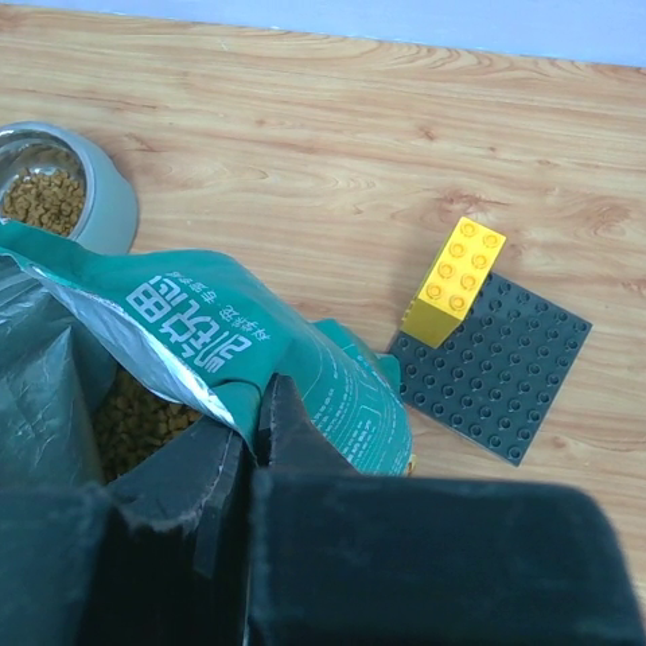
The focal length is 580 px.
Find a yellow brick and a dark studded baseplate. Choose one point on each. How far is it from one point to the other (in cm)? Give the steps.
Yellow brick: pixel (466, 256), depth ~ 37.3 cm
Dark studded baseplate: pixel (482, 382), depth ~ 44.8 cm
Gap in the image plane ~ 9.8 cm
Depth gap = 44.8 - 37.3 = 7.5 cm
Distance = sqrt(gap in the image plane**2 + depth gap**2) = sqrt(9.8**2 + 7.5**2) = 12.3 cm
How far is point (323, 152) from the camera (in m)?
0.516
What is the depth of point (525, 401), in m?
0.444
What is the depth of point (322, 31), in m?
0.537
